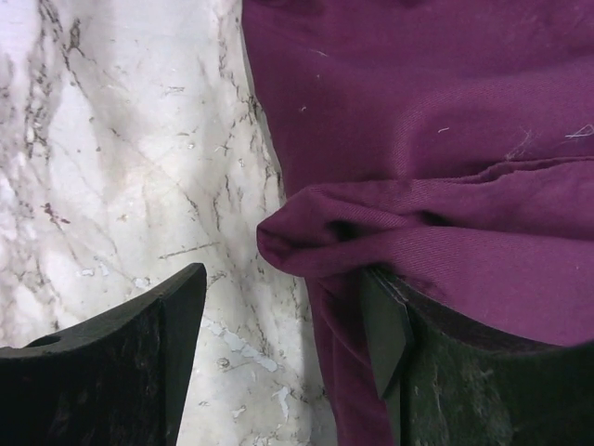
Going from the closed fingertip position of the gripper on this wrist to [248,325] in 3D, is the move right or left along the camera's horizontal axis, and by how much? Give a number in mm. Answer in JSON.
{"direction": "left", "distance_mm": 21}

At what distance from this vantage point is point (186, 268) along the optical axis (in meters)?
0.136

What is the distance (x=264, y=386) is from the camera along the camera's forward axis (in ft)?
0.672

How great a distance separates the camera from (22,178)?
0.587ft

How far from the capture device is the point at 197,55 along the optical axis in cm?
18.8

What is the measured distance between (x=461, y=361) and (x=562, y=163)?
13.7cm

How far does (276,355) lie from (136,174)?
0.403ft

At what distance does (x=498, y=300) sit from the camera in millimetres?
150

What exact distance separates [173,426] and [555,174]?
173mm

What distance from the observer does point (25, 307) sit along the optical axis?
0.602ft

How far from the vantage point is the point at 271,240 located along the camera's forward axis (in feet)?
0.499

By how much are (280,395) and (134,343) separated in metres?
0.144

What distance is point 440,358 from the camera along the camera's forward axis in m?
0.070

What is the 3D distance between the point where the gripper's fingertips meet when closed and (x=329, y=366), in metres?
0.059

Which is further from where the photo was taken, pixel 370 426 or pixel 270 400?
pixel 270 400

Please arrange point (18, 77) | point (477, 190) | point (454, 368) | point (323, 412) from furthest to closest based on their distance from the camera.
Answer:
point (323, 412)
point (18, 77)
point (477, 190)
point (454, 368)

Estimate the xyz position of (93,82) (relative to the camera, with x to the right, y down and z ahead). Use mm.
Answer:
(-103, -71, 181)

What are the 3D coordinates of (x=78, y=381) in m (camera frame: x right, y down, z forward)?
(-0.037, 0.027, 0.061)

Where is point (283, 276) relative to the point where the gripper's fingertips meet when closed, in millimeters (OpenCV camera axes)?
(-2, 10, 53)

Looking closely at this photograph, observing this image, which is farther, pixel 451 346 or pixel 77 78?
pixel 77 78

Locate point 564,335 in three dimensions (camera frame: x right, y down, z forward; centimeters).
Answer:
(12.2, 5.1, 16.5)

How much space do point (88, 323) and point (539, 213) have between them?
0.556ft

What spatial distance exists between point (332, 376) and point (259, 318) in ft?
0.170

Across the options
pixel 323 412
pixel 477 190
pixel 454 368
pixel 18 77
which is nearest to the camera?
pixel 454 368

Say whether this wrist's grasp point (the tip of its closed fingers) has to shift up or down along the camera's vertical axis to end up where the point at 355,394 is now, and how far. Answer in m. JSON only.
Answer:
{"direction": "down", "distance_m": 0.055}

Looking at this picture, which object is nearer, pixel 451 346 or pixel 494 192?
pixel 451 346

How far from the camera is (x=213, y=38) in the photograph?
188 millimetres
